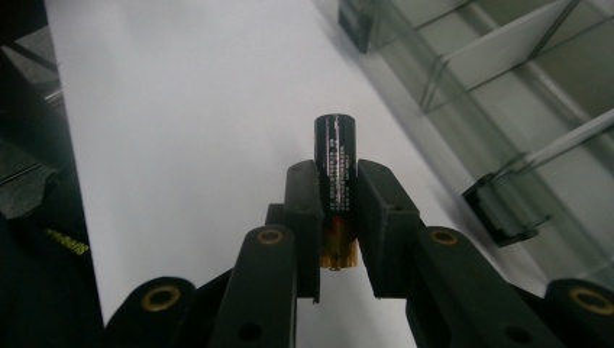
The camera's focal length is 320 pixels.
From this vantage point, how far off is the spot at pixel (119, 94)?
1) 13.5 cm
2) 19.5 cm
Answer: 2)
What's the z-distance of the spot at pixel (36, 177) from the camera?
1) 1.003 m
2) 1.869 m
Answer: 1)
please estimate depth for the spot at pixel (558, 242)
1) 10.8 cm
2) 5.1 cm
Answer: 1)
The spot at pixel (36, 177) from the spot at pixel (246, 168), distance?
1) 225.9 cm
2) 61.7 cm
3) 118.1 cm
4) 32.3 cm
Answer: 3)
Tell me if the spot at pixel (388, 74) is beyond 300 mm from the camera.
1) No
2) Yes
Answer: 1)
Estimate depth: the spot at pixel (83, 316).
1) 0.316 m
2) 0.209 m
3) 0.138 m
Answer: 2)
